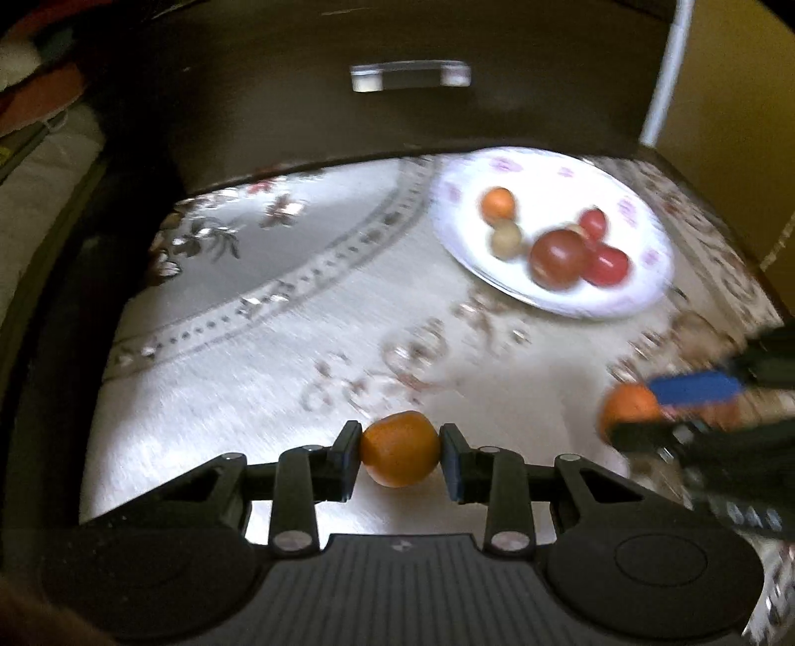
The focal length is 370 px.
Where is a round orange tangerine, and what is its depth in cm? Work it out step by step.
Position in the image: (400, 448)
Opposite edges: (364, 466), (438, 434)
Span in pixels = sqrt((438 - 364)^2 + (466 - 434)^2) = 81 px
Real span ≈ 3.1 cm
Depth = focal length * real span / span in pixels = 370 * 3.1 / 81 = 14.2 cm
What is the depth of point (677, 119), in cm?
57.7
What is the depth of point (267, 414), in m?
0.194
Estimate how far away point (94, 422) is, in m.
0.185
